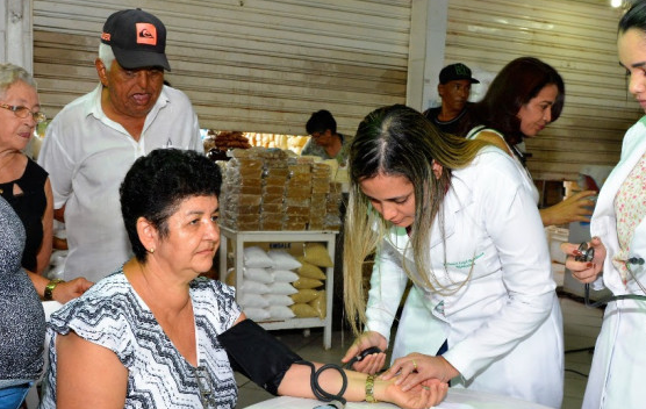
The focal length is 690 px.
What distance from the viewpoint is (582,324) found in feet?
21.0

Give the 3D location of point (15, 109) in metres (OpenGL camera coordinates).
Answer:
(-1.10, 0.34, -2.49)

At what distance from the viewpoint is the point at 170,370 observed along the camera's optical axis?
167 centimetres

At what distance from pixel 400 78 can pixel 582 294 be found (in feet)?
9.75

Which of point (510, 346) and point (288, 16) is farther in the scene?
point (288, 16)

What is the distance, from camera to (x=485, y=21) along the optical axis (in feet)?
23.8

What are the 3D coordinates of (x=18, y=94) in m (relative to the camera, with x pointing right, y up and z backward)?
(-1.09, 0.39, -2.49)

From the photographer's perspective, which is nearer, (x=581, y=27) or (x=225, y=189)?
(x=225, y=189)

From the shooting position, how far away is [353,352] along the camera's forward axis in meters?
2.06

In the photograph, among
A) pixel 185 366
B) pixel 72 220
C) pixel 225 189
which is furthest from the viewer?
pixel 225 189

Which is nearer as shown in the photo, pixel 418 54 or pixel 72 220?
pixel 72 220

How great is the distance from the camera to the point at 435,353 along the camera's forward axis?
223cm

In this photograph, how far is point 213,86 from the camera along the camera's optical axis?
620 cm

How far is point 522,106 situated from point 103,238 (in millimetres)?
1914

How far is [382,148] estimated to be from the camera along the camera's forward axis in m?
1.90

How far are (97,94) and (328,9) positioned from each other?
3810 mm

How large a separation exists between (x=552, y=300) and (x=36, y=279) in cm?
166

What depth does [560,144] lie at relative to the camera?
7.93 metres

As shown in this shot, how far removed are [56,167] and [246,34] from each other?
3.44 metres

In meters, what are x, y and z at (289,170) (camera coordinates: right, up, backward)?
(-0.23, 0.24, -4.86)

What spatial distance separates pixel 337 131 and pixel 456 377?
489 cm

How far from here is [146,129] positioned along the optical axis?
3.15m

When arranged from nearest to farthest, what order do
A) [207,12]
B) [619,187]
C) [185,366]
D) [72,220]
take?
[185,366] → [619,187] → [72,220] → [207,12]
